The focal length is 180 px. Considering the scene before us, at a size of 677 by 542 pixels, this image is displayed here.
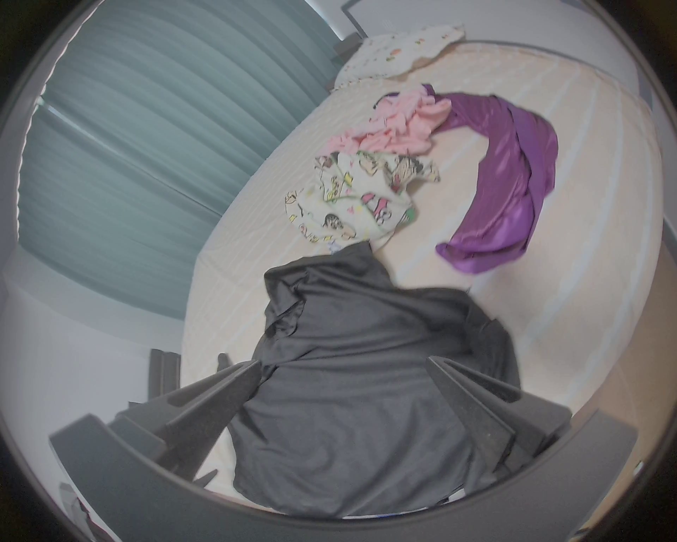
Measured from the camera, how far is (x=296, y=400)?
244mm

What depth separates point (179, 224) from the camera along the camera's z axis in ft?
4.191

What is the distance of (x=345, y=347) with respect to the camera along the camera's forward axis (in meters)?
0.231

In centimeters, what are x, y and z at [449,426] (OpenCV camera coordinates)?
(10.9, 15.0, 12.7)

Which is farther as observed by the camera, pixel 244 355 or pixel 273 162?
pixel 273 162

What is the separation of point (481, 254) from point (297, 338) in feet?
0.894

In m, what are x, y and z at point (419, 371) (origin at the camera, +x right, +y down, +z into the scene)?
(0.087, 0.106, 0.171)

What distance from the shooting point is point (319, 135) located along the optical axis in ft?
1.955

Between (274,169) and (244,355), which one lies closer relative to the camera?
(244,355)

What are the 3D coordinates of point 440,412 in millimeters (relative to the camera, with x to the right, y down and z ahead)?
(103, 140, 139)

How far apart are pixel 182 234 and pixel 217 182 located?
1.959 ft

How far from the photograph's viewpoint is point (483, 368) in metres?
0.127

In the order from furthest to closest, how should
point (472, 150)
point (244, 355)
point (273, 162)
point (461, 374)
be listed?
point (273, 162) > point (244, 355) > point (472, 150) > point (461, 374)

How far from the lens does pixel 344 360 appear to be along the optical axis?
0.734ft

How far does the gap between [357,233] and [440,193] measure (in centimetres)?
13.7

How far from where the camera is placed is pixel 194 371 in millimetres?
544

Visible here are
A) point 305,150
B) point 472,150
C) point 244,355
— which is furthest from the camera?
point 305,150

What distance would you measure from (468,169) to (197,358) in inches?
37.04

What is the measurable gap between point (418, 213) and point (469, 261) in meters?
0.116

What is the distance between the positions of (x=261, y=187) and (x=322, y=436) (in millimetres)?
897

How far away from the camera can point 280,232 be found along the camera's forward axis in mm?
461

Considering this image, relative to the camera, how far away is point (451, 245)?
0.164m
